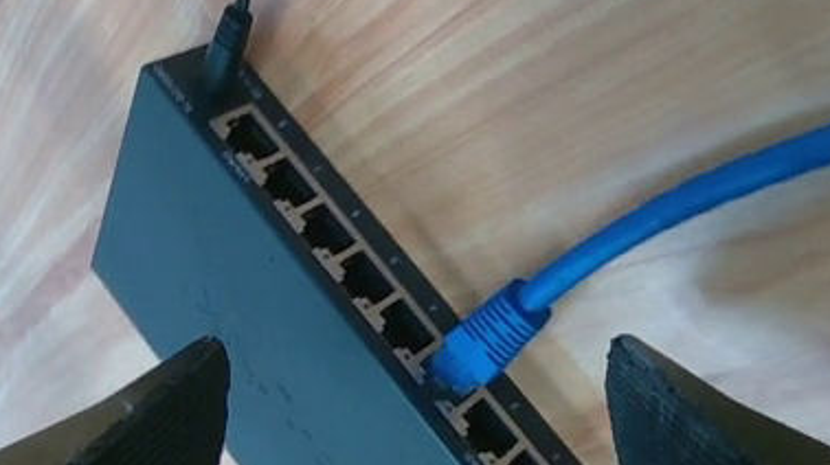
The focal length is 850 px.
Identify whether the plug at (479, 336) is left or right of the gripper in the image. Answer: right
